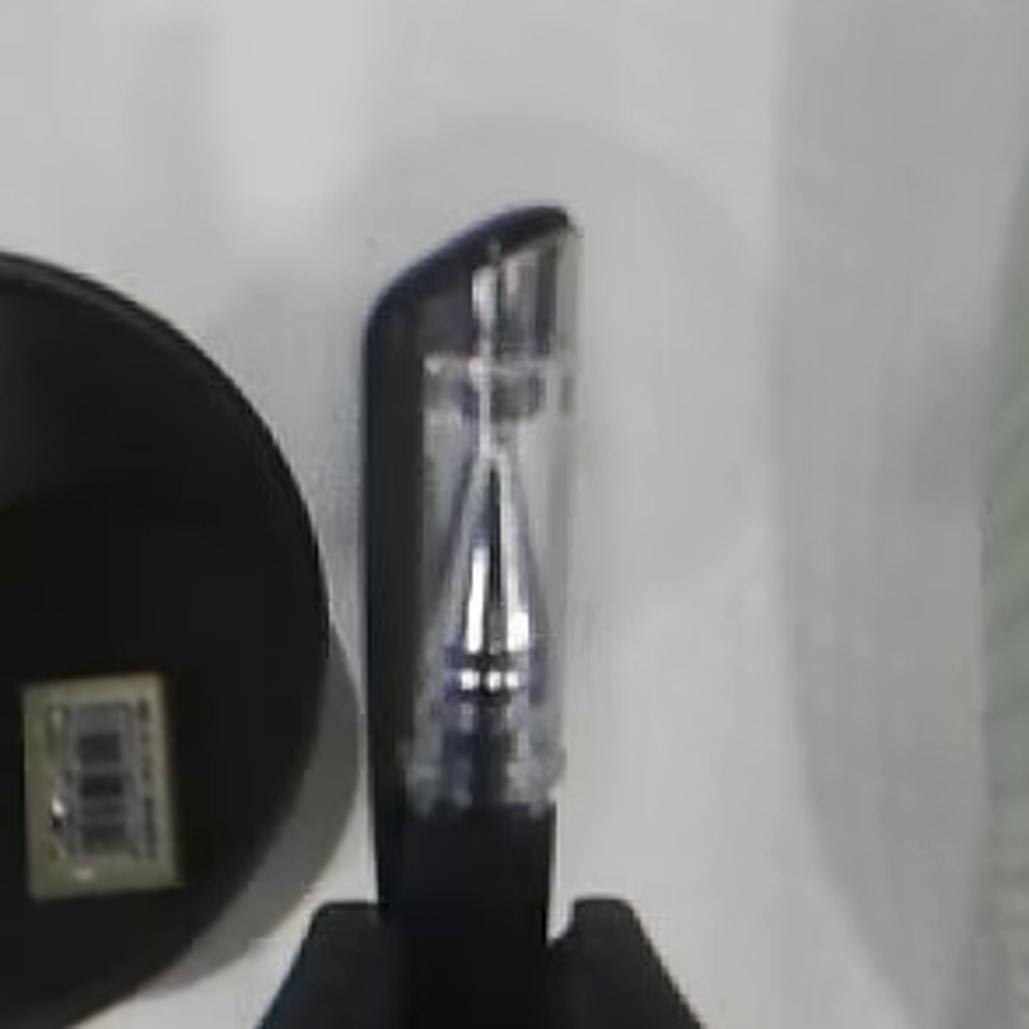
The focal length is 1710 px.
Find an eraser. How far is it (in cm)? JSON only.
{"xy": [99, 792], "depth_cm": 26.2}
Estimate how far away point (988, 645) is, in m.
0.25
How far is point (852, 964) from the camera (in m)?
0.27
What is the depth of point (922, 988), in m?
0.27
